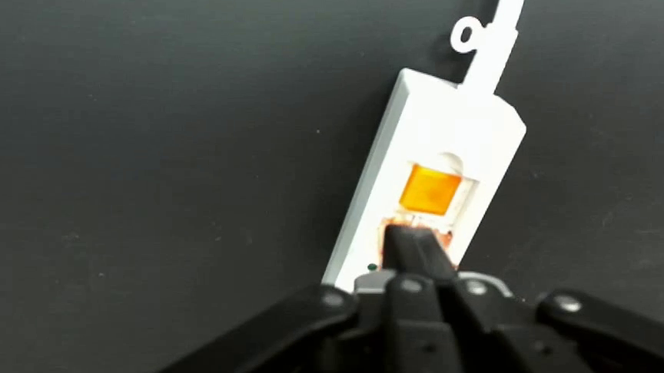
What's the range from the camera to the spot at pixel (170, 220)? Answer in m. 0.286
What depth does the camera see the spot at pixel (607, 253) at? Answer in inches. 11.6
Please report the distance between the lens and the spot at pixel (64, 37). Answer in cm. 24.6
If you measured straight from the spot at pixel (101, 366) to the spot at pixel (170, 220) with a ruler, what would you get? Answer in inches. 4.5
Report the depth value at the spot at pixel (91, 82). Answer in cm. 25.5
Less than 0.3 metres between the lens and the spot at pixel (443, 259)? yes
